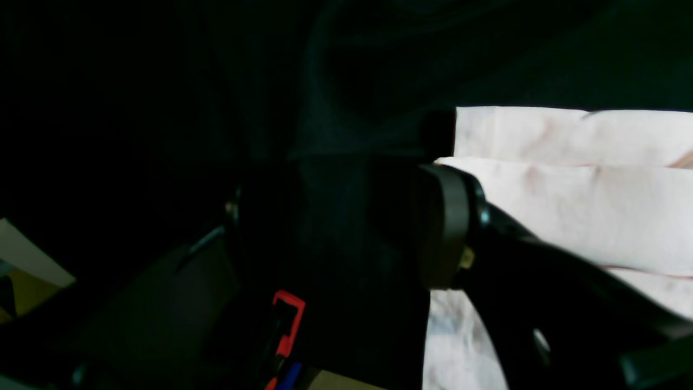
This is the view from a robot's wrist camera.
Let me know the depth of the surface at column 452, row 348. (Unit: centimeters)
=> I'd say 20.6 cm.
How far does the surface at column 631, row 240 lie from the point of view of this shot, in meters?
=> 0.165 m, roughly.
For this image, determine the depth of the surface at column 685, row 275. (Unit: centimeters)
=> Maybe 15.9 cm.
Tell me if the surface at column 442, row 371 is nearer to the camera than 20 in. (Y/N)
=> Y
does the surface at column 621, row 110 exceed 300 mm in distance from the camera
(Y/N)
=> N
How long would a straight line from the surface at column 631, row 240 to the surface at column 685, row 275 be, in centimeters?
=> approx 3.3 cm
